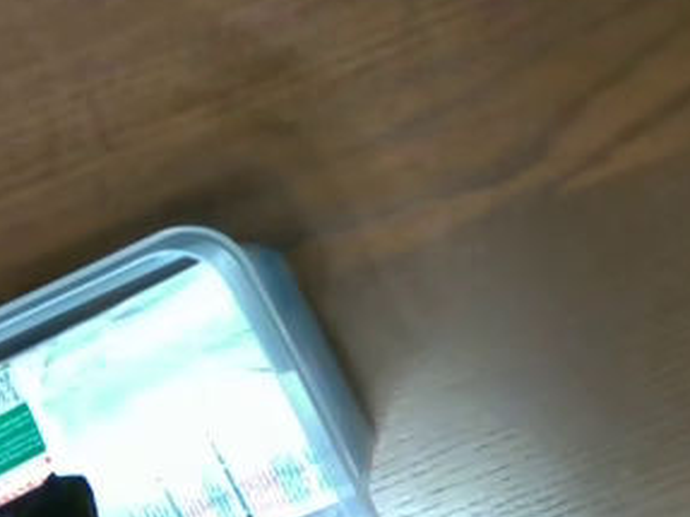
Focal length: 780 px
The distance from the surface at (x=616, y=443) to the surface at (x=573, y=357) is 4.4 centimetres.
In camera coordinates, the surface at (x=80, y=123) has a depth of 34.7 centimetres.
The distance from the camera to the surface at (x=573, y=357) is 32.7 centimetres.
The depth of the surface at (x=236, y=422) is 29.0 centimetres.
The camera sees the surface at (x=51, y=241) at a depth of 35.5 centimetres.
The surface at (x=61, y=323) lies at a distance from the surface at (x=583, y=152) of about 21.6 centimetres.
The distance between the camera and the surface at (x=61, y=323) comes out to 31.6 centimetres.
